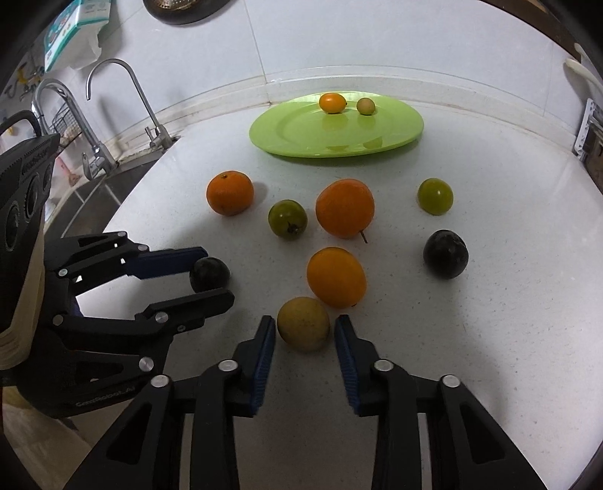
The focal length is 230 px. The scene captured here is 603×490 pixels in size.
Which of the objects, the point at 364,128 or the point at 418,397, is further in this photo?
the point at 364,128

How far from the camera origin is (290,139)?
9.92 inches

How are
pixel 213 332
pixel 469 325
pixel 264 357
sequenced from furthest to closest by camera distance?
1. pixel 213 332
2. pixel 469 325
3. pixel 264 357

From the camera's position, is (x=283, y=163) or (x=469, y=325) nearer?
(x=469, y=325)

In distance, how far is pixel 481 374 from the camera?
94 mm

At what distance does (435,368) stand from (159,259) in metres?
0.180

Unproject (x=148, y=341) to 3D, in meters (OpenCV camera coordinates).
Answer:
(-0.073, 0.038, 0.086)

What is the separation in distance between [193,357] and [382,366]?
0.391 ft

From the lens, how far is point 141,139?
456 mm

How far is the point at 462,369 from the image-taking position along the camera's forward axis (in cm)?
9.9

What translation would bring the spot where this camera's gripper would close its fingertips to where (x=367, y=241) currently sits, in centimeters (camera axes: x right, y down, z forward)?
(4.3, -4.9, 3.0)

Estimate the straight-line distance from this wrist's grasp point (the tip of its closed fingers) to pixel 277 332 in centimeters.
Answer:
1.8

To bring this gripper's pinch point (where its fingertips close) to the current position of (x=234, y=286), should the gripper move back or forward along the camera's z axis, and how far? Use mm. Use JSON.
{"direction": "forward", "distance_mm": 27}

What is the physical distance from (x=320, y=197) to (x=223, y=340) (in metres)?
0.111

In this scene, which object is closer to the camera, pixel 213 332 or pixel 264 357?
pixel 264 357

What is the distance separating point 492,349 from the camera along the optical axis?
0.326 feet

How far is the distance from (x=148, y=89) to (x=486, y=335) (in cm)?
70.8

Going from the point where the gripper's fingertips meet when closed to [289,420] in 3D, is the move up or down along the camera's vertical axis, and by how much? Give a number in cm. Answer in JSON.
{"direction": "down", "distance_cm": 4.9}

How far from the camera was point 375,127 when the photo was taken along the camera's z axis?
0.242 m

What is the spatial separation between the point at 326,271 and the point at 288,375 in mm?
62

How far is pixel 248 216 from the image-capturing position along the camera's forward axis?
0.639 ft

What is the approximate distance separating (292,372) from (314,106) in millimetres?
349

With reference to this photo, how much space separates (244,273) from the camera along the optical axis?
16.1 cm

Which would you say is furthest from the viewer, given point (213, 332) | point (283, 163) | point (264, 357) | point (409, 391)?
point (283, 163)

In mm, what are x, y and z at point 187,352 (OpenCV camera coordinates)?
(-79, 63, 133)

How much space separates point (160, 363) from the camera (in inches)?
3.31

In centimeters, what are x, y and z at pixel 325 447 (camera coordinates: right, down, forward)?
(1.1, 9.8, 9.1)
